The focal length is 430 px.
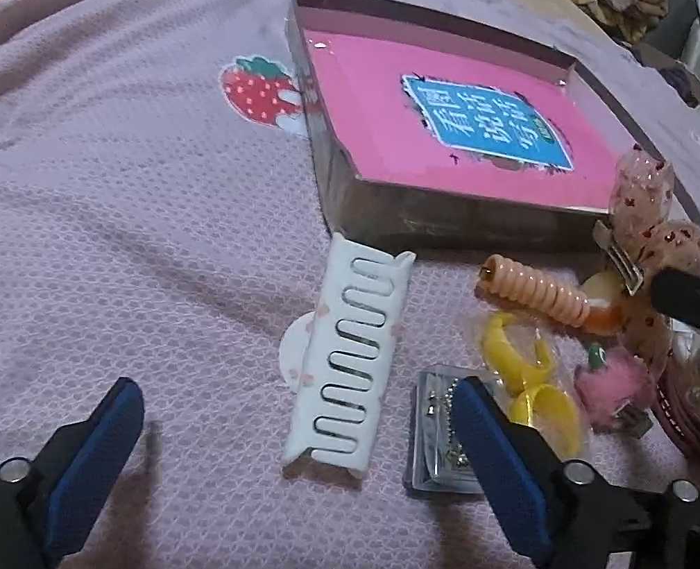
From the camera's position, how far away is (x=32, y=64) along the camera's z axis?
195mm

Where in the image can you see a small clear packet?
(442, 441)

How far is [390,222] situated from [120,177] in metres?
0.124

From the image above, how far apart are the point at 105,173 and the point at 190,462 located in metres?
0.135

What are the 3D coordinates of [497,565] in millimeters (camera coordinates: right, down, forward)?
(58, 103, 127)

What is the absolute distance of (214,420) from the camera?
0.132 m

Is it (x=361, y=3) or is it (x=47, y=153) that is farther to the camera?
(x=361, y=3)

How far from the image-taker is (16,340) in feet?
0.398

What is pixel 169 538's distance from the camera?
10.7 centimetres

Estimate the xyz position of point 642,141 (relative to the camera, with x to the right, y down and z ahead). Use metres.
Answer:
(0.271, -0.124, 0.307)

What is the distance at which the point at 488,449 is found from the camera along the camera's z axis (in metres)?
0.091

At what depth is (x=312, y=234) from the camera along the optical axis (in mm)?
184

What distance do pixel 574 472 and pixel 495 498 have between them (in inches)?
0.80

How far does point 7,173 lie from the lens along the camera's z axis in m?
0.158

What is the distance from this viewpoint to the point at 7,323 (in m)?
0.122

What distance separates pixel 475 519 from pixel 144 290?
150mm

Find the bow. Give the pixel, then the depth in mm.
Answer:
(650, 219), 156 mm

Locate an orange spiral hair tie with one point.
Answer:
(539,295)

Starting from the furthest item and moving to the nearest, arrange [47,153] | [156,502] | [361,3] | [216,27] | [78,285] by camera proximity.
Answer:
[361,3]
[216,27]
[47,153]
[78,285]
[156,502]

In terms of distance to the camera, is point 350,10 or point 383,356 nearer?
point 383,356
